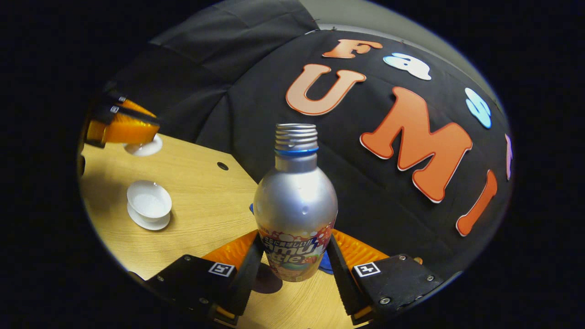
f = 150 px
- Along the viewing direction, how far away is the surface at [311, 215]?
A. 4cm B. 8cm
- B.
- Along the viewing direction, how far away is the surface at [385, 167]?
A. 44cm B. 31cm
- B.
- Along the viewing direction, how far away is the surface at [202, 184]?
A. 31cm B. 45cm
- A.
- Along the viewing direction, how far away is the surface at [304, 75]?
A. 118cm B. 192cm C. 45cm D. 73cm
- C.
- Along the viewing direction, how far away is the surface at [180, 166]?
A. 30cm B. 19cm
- A.
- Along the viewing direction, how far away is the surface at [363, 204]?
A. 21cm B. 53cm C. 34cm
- C.
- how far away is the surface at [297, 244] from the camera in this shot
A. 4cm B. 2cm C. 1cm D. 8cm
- D.
